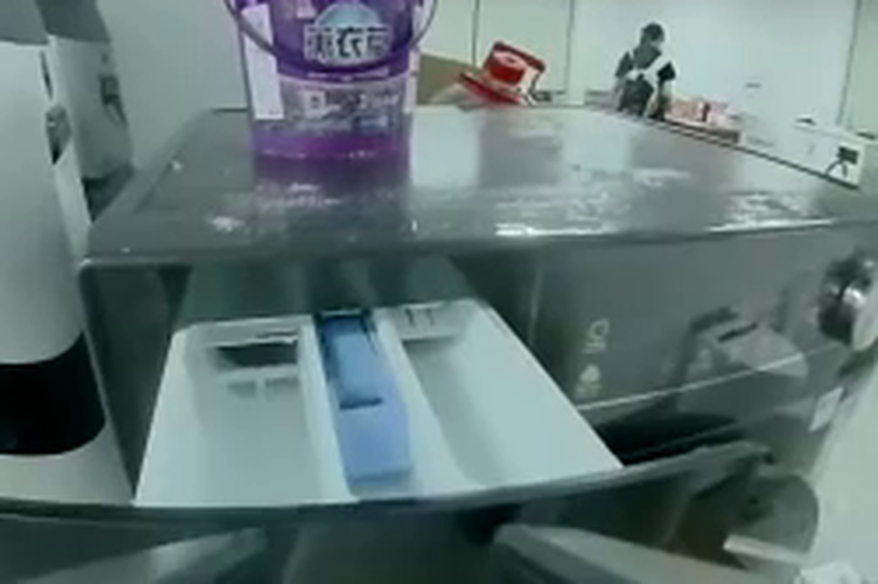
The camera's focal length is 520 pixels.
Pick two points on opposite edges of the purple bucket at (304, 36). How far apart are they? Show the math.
Actual span: about 13.9 cm
Edge pixels: (239, 36), (421, 36)
Span in pixels = 421 - 239 = 182 px
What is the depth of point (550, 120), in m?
0.65
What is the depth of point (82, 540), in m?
0.10
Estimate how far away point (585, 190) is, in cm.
32.3
